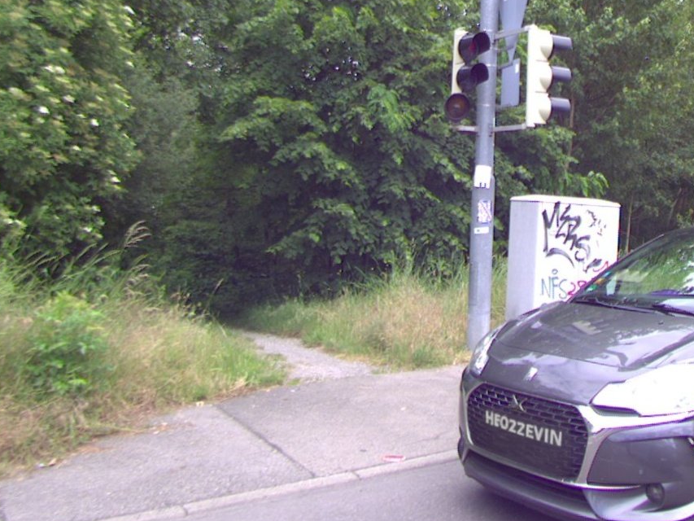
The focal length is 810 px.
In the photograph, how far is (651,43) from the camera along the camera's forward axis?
12.7 m

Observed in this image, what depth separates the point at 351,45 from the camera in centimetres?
1137

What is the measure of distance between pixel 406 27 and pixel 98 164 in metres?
5.50

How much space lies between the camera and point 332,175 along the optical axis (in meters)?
11.3

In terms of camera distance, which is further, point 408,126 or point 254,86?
point 408,126

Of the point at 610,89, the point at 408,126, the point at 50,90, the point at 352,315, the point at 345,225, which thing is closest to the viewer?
the point at 50,90

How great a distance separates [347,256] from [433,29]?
3455mm

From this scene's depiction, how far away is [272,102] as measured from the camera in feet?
35.0

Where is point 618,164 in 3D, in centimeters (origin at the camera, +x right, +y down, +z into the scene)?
(530, -178, 1518)

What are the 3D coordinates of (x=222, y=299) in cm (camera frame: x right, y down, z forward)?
(-289, 87, 1970)

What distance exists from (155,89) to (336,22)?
8.28 ft

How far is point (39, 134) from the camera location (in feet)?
25.4

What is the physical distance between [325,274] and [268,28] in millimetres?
3575

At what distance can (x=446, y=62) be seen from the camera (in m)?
11.6

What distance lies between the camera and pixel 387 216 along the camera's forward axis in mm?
11769

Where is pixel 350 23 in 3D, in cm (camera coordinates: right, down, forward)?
(5, -312, 1094)

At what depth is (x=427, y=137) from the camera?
11.4 meters

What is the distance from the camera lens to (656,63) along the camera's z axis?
12.5 m

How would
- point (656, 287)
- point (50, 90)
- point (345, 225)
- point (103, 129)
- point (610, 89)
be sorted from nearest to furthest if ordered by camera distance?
1. point (656, 287)
2. point (50, 90)
3. point (103, 129)
4. point (345, 225)
5. point (610, 89)

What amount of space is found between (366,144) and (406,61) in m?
1.36

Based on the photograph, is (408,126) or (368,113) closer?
(368,113)

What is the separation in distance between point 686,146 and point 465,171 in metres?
7.18

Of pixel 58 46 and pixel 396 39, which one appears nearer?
pixel 58 46
